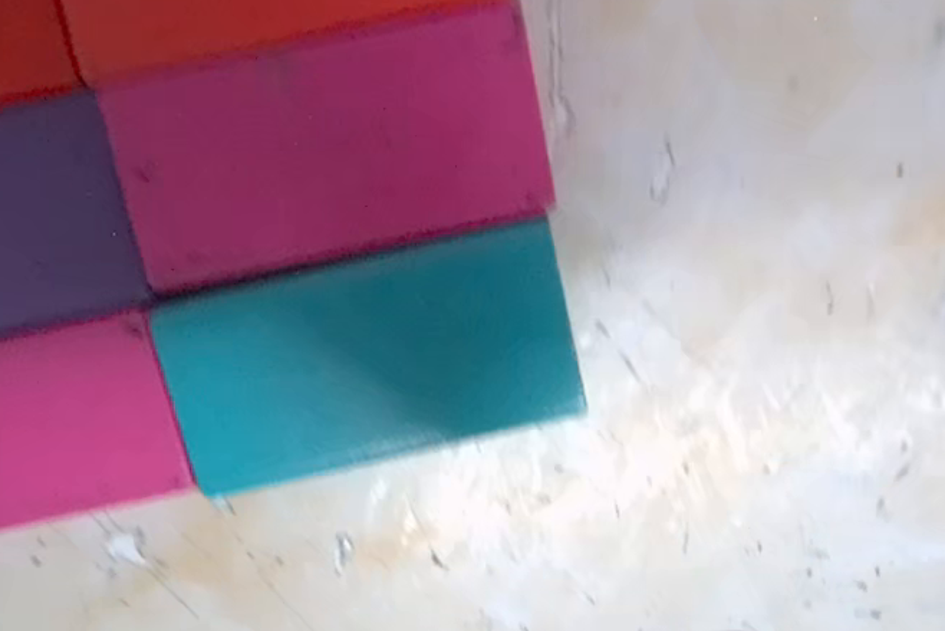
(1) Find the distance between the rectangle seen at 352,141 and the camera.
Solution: 13.5 cm
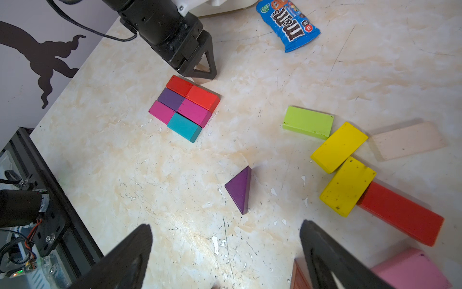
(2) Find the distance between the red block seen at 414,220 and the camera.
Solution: 16.4 cm
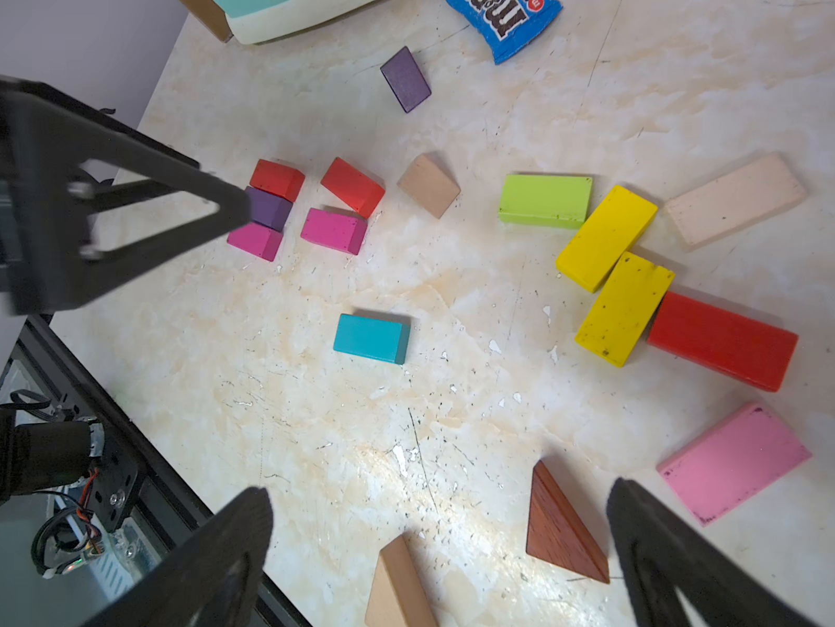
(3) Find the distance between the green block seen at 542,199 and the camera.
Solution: 24.6 cm
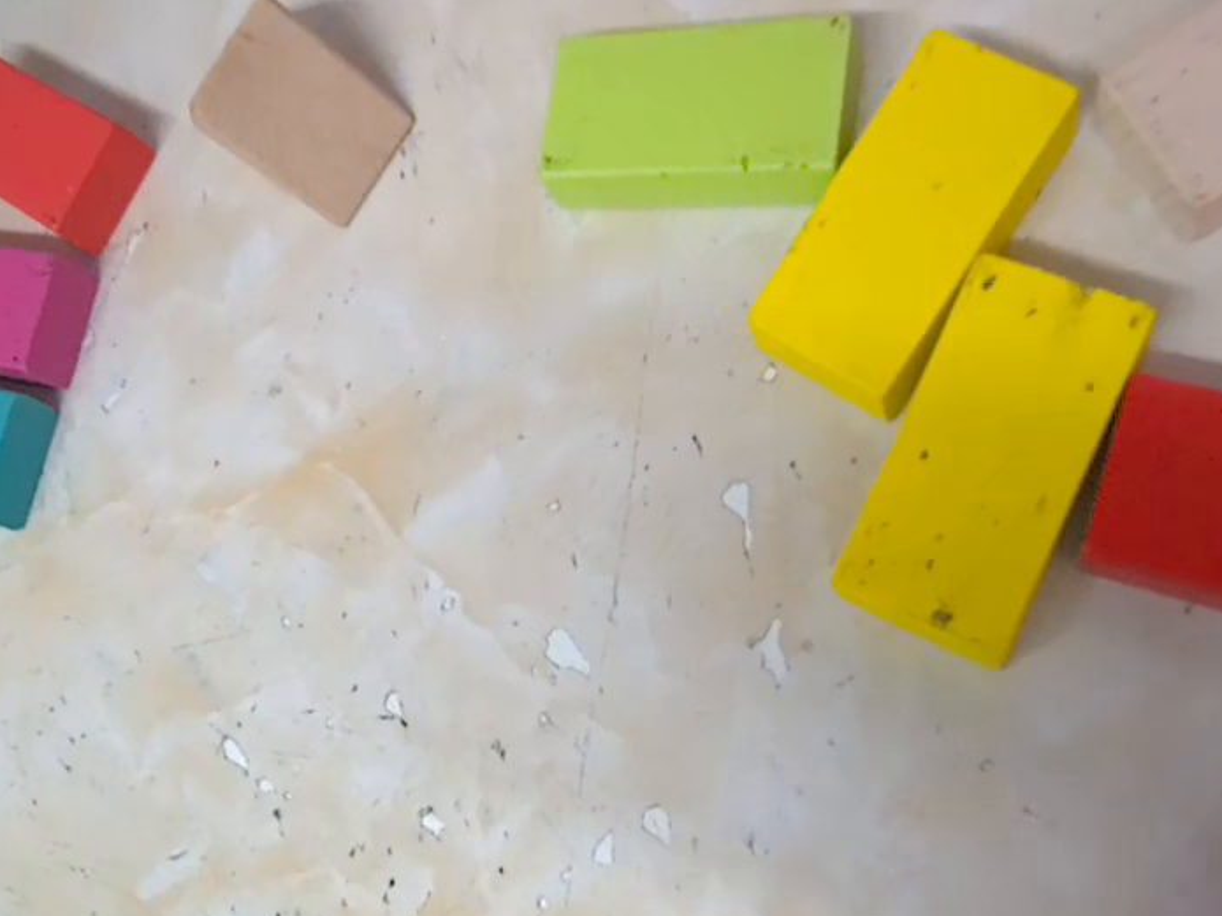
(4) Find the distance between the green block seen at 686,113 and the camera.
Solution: 23.2 cm
